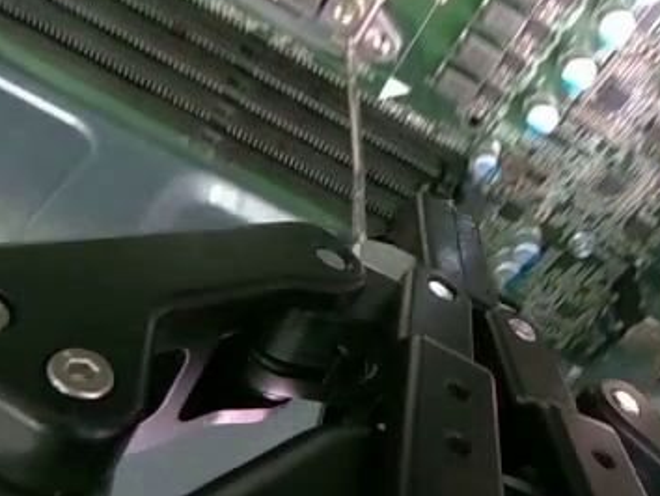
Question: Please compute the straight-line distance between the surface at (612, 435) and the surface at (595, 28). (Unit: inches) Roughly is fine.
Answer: I'd say 5 inches.

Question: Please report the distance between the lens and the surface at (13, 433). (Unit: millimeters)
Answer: I'd estimate 69 millimeters.

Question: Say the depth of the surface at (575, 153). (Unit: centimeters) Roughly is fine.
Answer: It's 20 centimeters away.

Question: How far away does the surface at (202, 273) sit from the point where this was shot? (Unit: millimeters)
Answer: Its depth is about 98 millimeters.

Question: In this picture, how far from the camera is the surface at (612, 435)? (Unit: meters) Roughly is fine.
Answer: It's about 0.10 meters away.

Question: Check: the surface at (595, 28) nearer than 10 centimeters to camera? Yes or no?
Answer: No.

